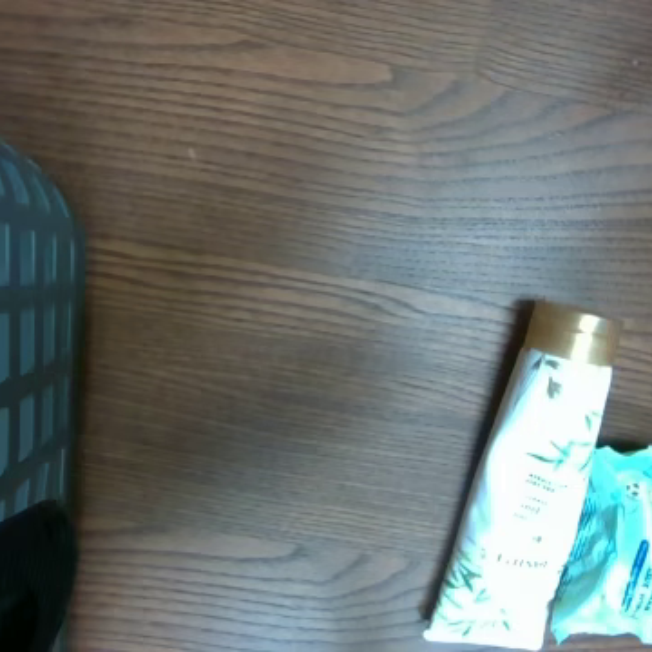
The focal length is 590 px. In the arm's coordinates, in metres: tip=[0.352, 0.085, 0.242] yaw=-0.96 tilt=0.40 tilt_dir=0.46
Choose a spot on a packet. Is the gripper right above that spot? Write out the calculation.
Packet: pixel (622, 582)
Spot straight below the gripper: (348, 361)
Gap right in the picture ≈ 0.155 m
Gap up in the picture ≈ -0.121 m
Picture right, in the arm's axes = (cos(yaw), sin(yaw)) = (cos(-0.96), sin(-0.96)) = (0.574, -0.819)
Picture up, in the arm's axes = (-sin(yaw), cos(yaw)) = (0.819, 0.574)
Move = gap right × picture right + gap up × picture up = 0.155 × (0.574, -0.819) + (-0.121) × (0.819, 0.574) = (-0.010, -0.196) m
New position = tip + move = (0.352, 0.085) + (-0.010, -0.196) = (0.342, -0.111) m
Length of the move = √((-0.010)² + (-0.196)²) = 0.196 m
Lined up (within 0.02 m)? 0.196 ≥ 0.02, so no
